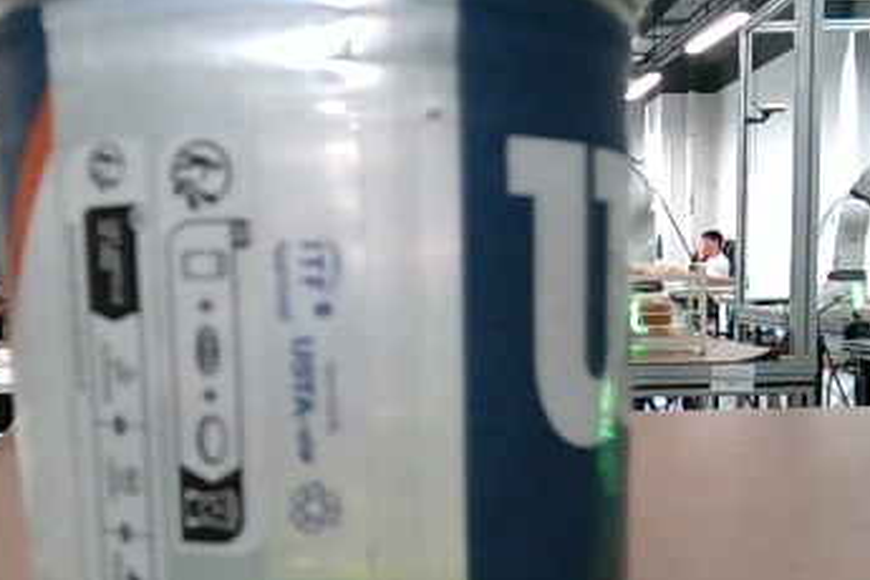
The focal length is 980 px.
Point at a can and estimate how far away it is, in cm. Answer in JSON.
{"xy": [313, 167], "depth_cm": 9.2}
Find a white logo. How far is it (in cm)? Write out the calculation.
Position in the image: (561, 175)
Edges: (568, 142), (568, 440)
Size in the image = 440 - 142 = 298 px
Physical size: about 3.1 cm
Distance = focal length * physical size / size in the image = 980 * 3.1 / 298 = 10.2 cm
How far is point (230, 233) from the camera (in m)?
0.09
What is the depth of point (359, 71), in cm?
9.2
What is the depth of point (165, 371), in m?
0.10
